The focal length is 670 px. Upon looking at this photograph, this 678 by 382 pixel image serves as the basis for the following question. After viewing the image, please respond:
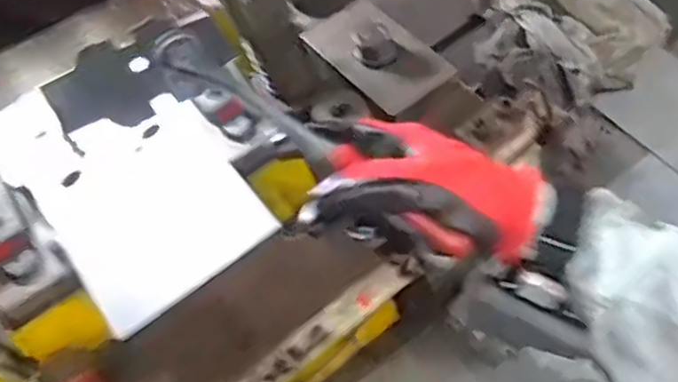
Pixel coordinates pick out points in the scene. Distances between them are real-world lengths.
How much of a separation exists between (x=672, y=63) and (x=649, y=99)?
54mm

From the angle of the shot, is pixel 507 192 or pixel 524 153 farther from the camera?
pixel 524 153

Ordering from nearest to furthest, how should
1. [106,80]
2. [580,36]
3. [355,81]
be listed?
1. [106,80]
2. [355,81]
3. [580,36]

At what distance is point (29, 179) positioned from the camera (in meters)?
0.57

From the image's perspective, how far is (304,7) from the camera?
29.91 inches

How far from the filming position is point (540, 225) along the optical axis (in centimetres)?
36.0

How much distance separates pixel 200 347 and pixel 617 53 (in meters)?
0.56

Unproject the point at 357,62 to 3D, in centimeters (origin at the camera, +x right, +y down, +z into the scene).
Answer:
(2.0, -12.4, 64.9)

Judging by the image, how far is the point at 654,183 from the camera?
0.68m

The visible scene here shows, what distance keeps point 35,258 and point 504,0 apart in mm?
564

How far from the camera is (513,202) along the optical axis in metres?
0.36

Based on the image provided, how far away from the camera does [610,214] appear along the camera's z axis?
0.36 m

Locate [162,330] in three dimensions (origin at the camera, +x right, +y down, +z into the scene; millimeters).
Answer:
(-123, 101, 542)

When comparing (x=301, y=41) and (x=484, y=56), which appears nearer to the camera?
(x=301, y=41)

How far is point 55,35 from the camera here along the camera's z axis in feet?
4.45

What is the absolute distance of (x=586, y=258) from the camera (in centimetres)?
35.4

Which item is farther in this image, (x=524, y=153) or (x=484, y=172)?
(x=524, y=153)

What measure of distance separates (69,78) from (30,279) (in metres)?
0.17

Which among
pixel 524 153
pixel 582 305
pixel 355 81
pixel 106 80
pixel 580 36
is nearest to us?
pixel 582 305

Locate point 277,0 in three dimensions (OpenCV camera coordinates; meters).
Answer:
(-0.044, -0.148, 0.529)

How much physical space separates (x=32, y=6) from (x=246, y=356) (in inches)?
77.74

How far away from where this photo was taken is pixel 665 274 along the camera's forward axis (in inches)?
13.29

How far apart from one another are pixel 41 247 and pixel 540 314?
0.36 m
